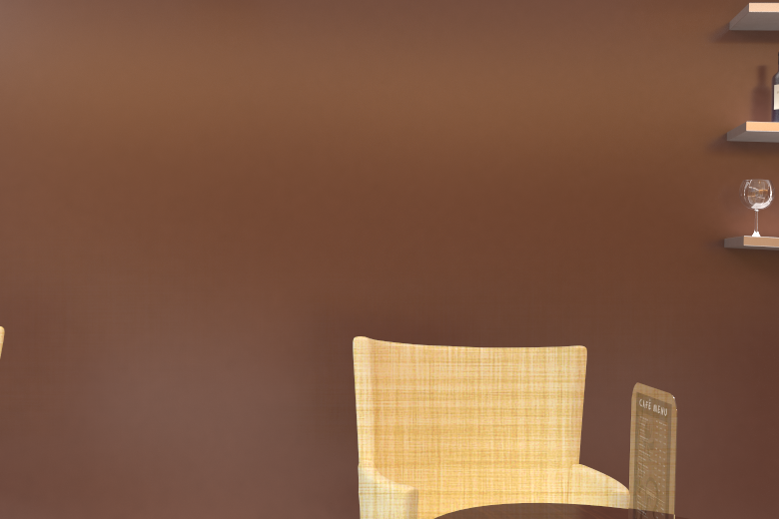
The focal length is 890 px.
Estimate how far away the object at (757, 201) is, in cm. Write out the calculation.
Edge pixels: (756, 178), (756, 236)
True size ~ 21.9 cm
Apparent size = 236 - 178 = 58 px
Distance from the camera = focal length * true size / apparent size = 890 * 21.9 / 58 = 336.1 cm
